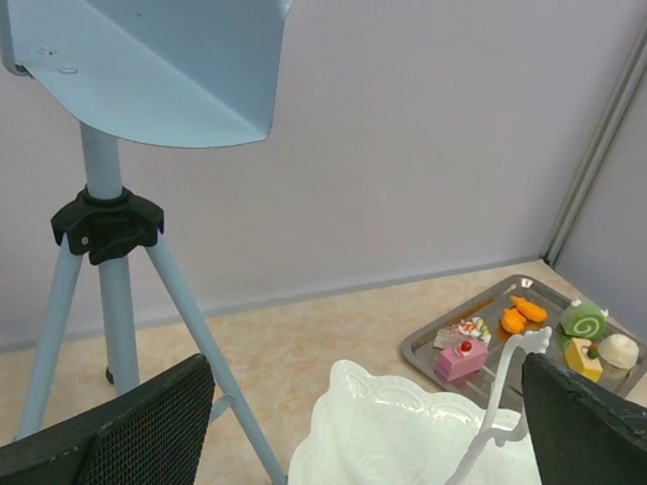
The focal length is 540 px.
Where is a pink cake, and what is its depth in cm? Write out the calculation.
Location: (461, 360)
Edges: (435, 371), (488, 348)
Apparent size = √((488 − 435)² + (371 − 348)²) = 58 px
Actual size ≈ 7.7 cm
Distance = focal length × actual size ÷ apparent size = 540 × 7.7 ÷ 58 = 71.7 cm
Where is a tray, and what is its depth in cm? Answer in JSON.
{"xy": [487, 304], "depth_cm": 85.4}
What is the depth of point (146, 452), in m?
0.10
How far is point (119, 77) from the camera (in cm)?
14.7
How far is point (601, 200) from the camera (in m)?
0.94
